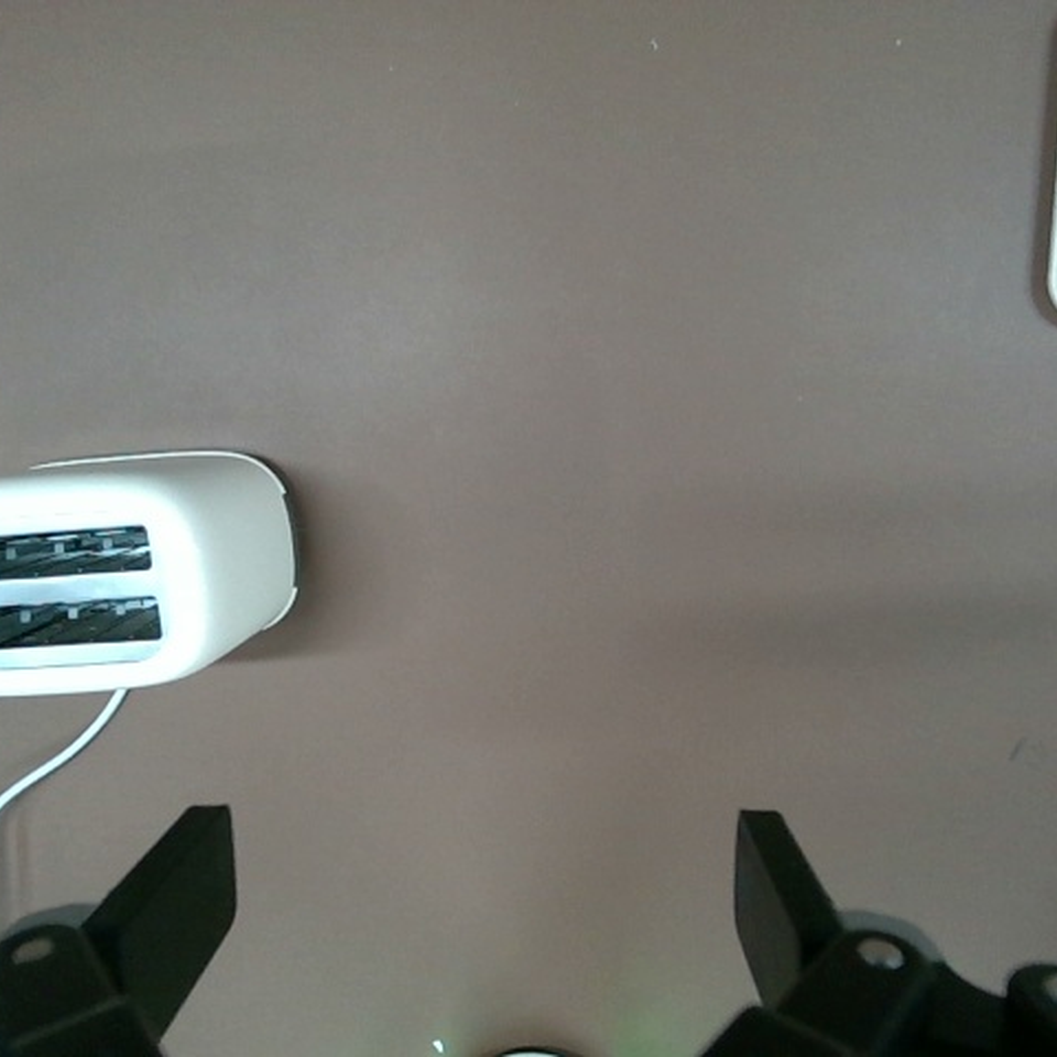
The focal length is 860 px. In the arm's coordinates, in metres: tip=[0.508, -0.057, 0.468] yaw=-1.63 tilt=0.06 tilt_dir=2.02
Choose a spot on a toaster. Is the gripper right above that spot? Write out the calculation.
Toaster: pixel (69, 580)
Where the gripper would land: (558, 546)
Error right in the image ≈ -0.290 m
Error up in the image ≈ 0.002 m
Image right, in the arm's axes = (cos(yaw), sin(yaw)) = (cos(-1.63), sin(-1.63)) = (-0.059, -0.998)
Image up, in the arm's axes = (-sin(yaw), cos(yaw)) = (0.998, -0.059)
Move = error right · image right + error up · image up = -0.290 · (-0.059, -0.998) + 0.002 · (0.998, -0.059) = (0.019, 0.289) m
New position = tip + move = (0.508, -0.057) + (0.019, 0.289) = (0.527, 0.232) m
Distance to move = √(0.019² + 0.289²) = 0.290 m
Lined up (within 0.02 m)? 0.290 ≥ 0.02, so no
